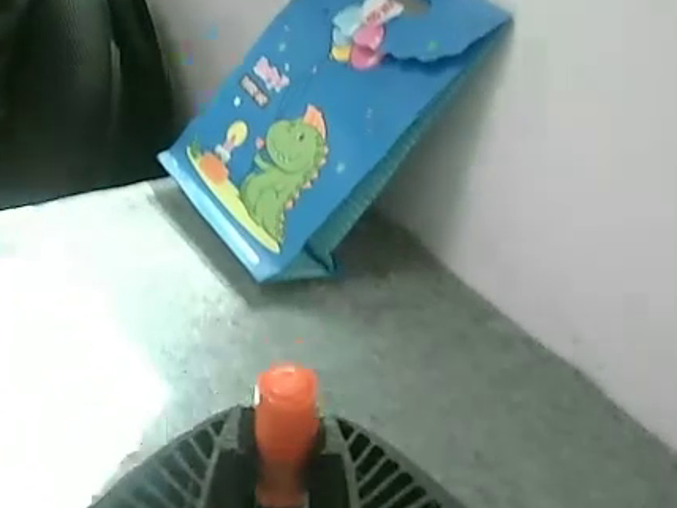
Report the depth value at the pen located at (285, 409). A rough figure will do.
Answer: 5 inches
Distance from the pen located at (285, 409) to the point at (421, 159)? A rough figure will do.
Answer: 20 inches
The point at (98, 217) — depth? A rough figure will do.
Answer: 24 inches
